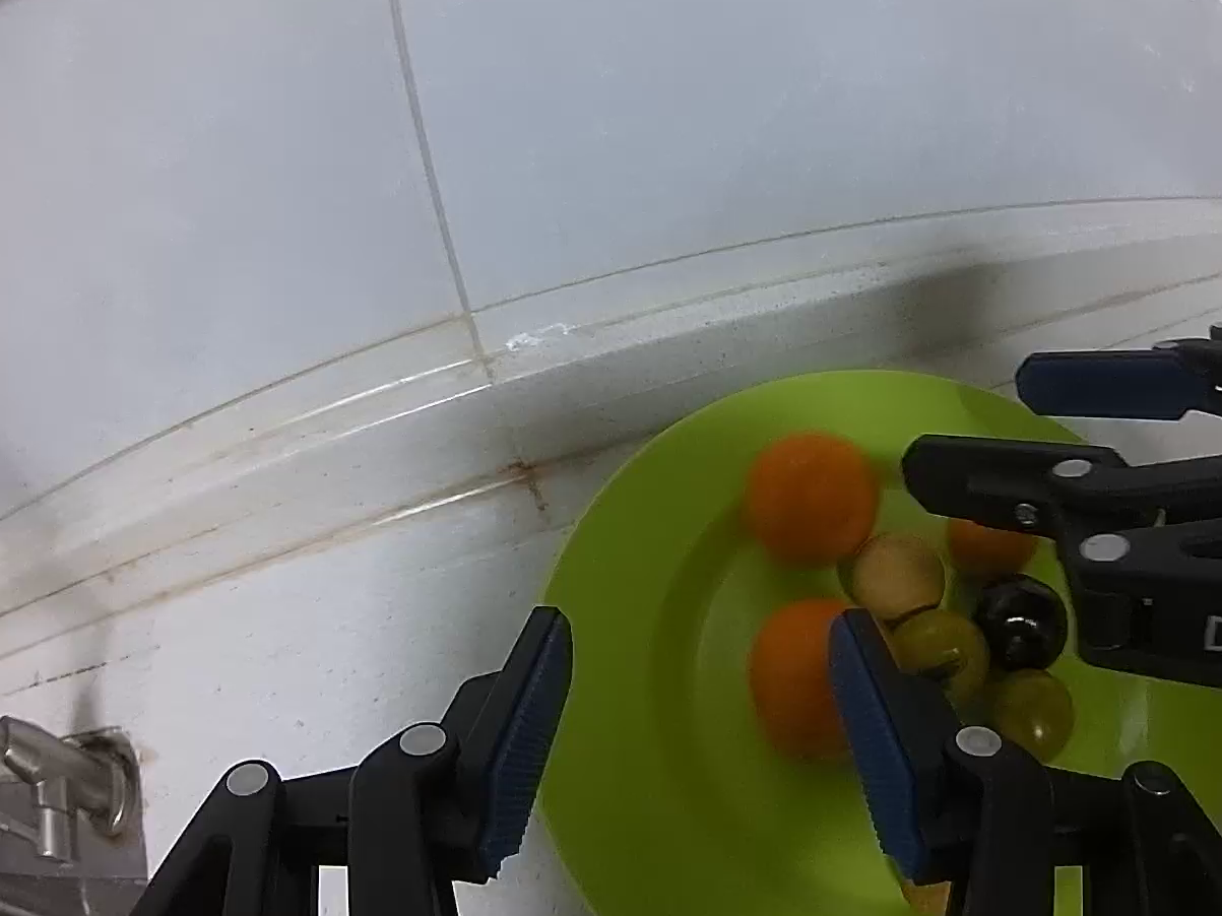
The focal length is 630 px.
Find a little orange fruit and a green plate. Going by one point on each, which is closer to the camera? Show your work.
Little orange fruit: at (811, 486), depth ~ 17.4 cm
Green plate: at (737, 867), depth ~ 12.8 cm
Comparison: 12.8 < 17.4
Closer to the camera: green plate
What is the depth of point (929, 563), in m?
0.166
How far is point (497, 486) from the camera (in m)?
0.217
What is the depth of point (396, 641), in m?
0.178
